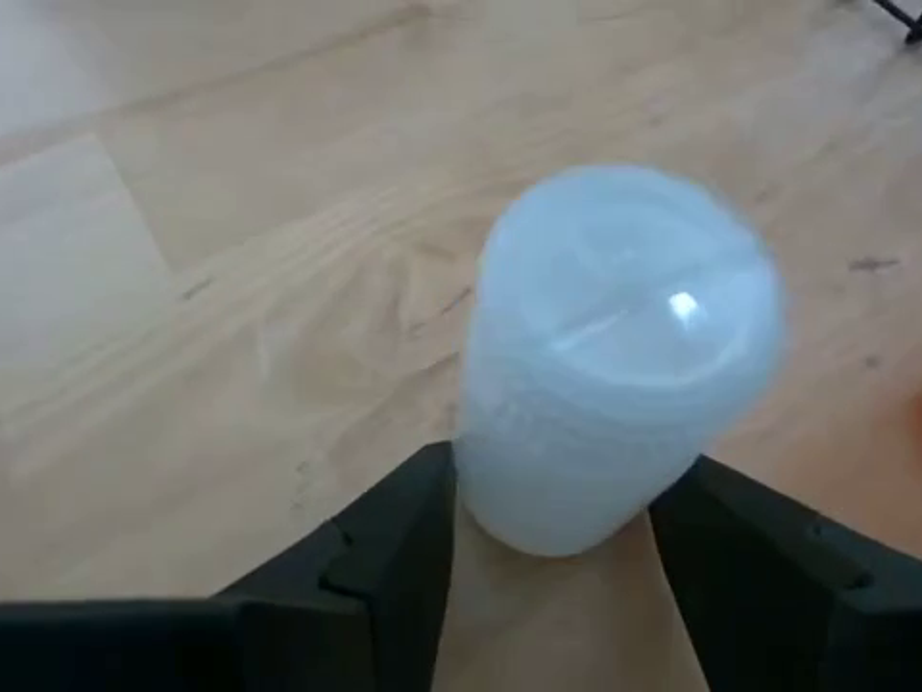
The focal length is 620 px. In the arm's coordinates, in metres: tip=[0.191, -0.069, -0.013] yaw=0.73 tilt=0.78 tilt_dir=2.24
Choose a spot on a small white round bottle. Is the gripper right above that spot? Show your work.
Small white round bottle: at (615, 356)
Spot straight below the gripper: (552, 460)
Error right in the picture ~ 0.001 m
Error up in the picture ~ 0.001 m
Picture right, in the arm's axes = (cos(yaw), sin(yaw)) = (cos(0.73), sin(0.73)) = (0.745, 0.667)
Picture up, in the arm's axes = (-sin(yaw), cos(yaw)) = (-0.667, 0.745)
Move = error right * picture right + error up * picture up = 0.001 * (0.745, 0.667) + 0.001 * (-0.667, 0.745) = (0.000, 0.001) m
Target = tip + move = (0.191, -0.069) + (0.000, 0.001) = (0.191, -0.068) m
Distance to move = sqrt(0.000**2 + 0.001**2) = 0.001 m
Lined up (within 0.02 m)? 0.001 < 0.02, so yes
